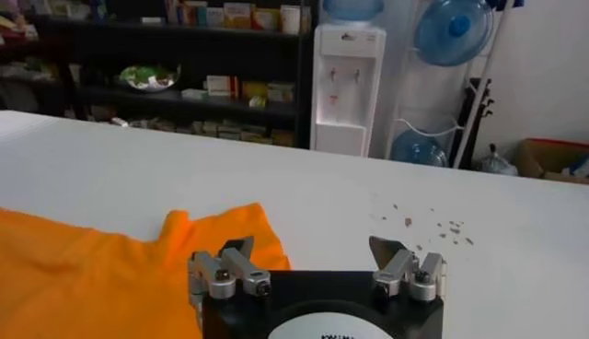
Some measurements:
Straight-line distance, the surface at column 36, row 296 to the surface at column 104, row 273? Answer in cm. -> 5.4 centimeters
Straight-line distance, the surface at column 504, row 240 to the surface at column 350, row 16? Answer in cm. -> 119.1 centimeters
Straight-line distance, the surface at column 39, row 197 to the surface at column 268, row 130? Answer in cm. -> 147.9 centimeters
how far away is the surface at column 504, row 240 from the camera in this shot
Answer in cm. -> 35.9 centimeters
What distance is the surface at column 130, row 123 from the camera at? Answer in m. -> 2.007 meters
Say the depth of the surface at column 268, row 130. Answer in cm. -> 185.2 centimeters
